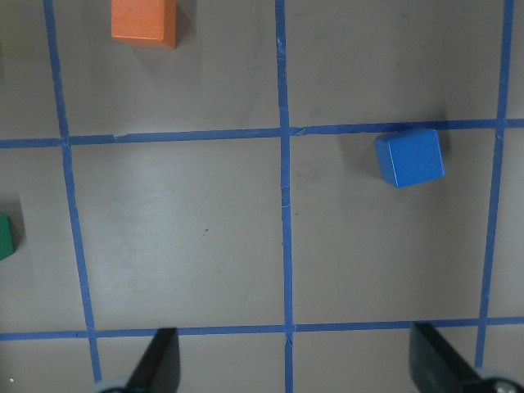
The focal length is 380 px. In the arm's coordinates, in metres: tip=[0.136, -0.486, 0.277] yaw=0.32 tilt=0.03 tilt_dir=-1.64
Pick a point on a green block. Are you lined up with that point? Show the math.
Green block: at (6, 241)
Where the gripper would land: (277, 213)
Error right in the picture ~ -0.313 m
Error up in the picture ~ -0.025 m
Picture right, in the arm's axes = (cos(yaw), sin(yaw)) = (cos(0.32), sin(0.32)) = (0.949, 0.315)
Picture up, in the arm's axes = (-sin(yaw), cos(yaw)) = (-0.315, 0.949)
Move = error right * picture right + error up * picture up = -0.313 * (0.949, 0.315) + (-0.025) * (-0.315, 0.949) = (-0.289, -0.122) m
New position = tip + move = (0.136, -0.486) + (-0.289, -0.122) = (-0.153, -0.608) m
Length of the move = sqrt((-0.289)**2 + (-0.122)**2) = 0.314 m
Lined up (within 0.02 m)? 0.314 >= 0.02, so no
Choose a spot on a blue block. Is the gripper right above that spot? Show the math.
Blue block: at (410, 157)
Where the gripper would land: (277, 213)
Error right in the picture ~ 0.130 m
Error up in the picture ~ 0.063 m
Picture right, in the arm's axes = (cos(yaw), sin(yaw)) = (cos(0.32), sin(0.32)) = (0.949, 0.315)
Picture up, in the arm's axes = (-sin(yaw), cos(yaw)) = (-0.315, 0.949)
Move = error right * picture right + error up * picture up = 0.130 * (0.949, 0.315) + 0.063 * (-0.315, 0.949) = (0.104, 0.101) m
New position = tip + move = (0.136, -0.486) + (0.104, 0.101) = (0.240, -0.385) m
Length of the move = sqrt(0.104**2 + 0.101**2) = 0.145 m
Lined up (within 0.02 m)? 0.145 >= 0.02, so no
